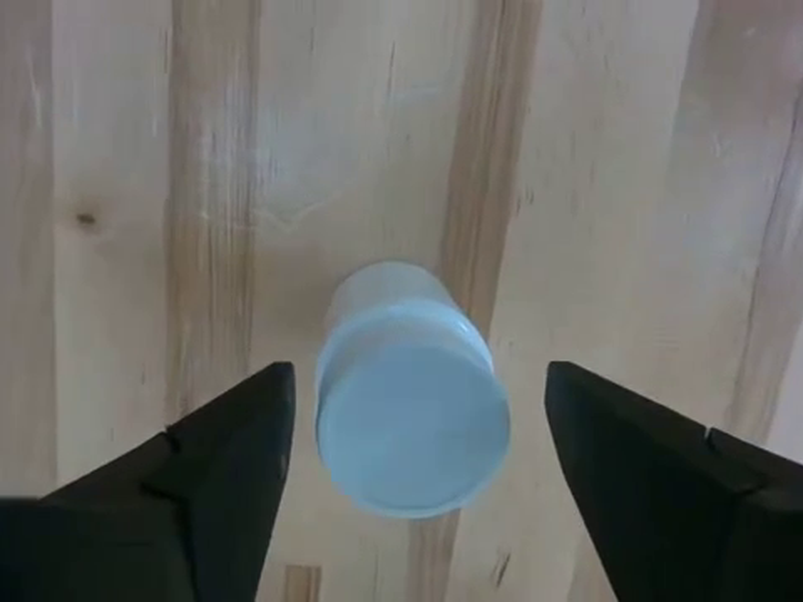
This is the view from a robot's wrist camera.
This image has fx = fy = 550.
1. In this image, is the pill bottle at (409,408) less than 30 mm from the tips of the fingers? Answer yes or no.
Yes
